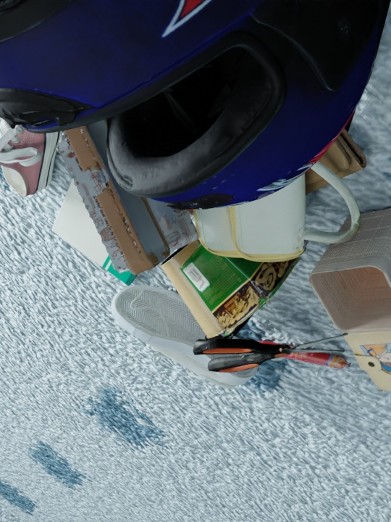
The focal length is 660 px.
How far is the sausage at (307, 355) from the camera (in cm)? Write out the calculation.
Edge pixels: (275, 354), (349, 364)
Real span parallel to the image plane ≈ 10.9 cm
Span in pixels = sqrt((349 - 275)^2 + (364 - 354)^2) = 75 px
Depth = focal length * real span / span in pixels = 660 * 10.9 / 75 = 95.9 cm
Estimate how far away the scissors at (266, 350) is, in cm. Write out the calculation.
Edge pixels: (195, 354), (343, 354)
Real span parallel to the image plane ≈ 19.8 cm
Span in pixels = 343 - 195 = 148 px
Depth = focal length * real span / span in pixels = 660 * 19.8 / 148 = 88.3 cm
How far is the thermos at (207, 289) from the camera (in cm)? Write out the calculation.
Edge pixels: (186, 245), (241, 327)
Real span parallel to the image plane ≈ 13.5 cm
Span in pixels = sqrt((241 - 186)^2 + (327 - 245)^2) = 99 px
Depth = focal length * real span / span in pixels = 660 * 13.5 / 99 = 90.0 cm
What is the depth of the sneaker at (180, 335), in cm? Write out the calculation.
Edge pixels: (118, 293), (249, 379)
Real span parallel to the image plane ≈ 24.2 cm
Span in pixels = sqrt((249 - 118)^2 + (379 - 293)^2) = 157 px
Depth = focal length * real span / span in pixels = 660 * 24.2 / 157 = 101.7 cm
